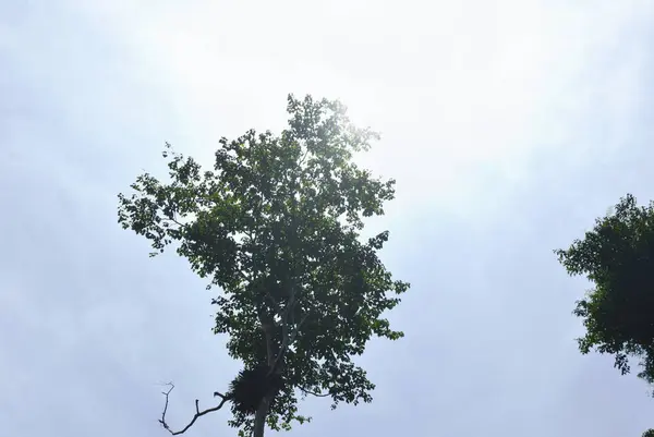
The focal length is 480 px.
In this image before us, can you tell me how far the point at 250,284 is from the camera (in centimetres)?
2306

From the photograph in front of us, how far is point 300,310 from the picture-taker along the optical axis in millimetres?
24391

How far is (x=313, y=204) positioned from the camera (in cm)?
2470

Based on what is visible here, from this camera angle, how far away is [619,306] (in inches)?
1067

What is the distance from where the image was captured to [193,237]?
23.7m

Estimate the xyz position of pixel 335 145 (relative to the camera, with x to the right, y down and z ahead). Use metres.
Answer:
(0.45, -4.01, 26.38)

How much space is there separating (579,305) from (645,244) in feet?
21.7

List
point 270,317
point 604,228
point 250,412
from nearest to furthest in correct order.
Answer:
point 250,412 < point 270,317 < point 604,228

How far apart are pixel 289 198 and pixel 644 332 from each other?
21.2m

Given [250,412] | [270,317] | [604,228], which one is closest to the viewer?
[250,412]

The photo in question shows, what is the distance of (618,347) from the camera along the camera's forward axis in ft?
96.2

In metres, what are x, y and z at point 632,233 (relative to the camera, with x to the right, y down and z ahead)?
(17.83, 0.89, 28.02)

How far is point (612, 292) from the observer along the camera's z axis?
27453mm

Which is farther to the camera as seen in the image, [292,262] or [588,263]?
[588,263]

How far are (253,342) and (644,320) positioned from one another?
21.6m

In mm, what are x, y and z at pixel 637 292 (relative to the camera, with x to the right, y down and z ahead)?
(17026, 4069, 26375)

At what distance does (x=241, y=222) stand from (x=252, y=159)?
12.8 feet

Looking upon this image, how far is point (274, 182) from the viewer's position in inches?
990

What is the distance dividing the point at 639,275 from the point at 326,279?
56.9ft

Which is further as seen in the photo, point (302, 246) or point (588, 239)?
point (588, 239)

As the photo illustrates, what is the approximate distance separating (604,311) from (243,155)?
22459 millimetres

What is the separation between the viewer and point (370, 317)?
24203mm
